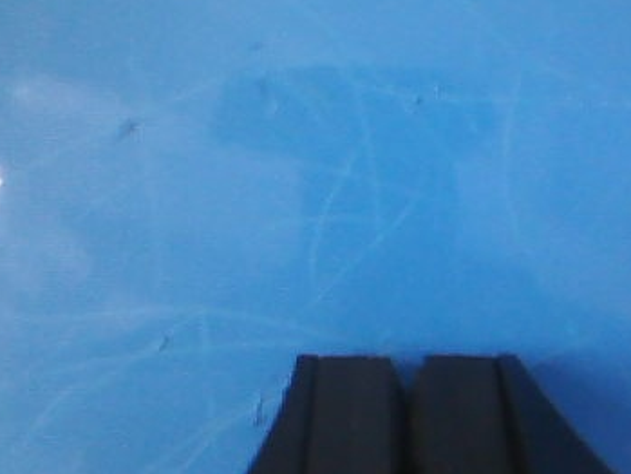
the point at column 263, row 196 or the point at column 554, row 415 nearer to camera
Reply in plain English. the point at column 554, row 415
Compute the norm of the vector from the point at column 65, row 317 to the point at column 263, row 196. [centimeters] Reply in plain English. Close to 3.1 cm.
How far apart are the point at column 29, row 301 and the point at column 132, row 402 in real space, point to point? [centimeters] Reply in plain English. They're about 1.9 cm apart.
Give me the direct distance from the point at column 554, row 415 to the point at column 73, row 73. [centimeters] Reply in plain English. roughly 7.7 cm
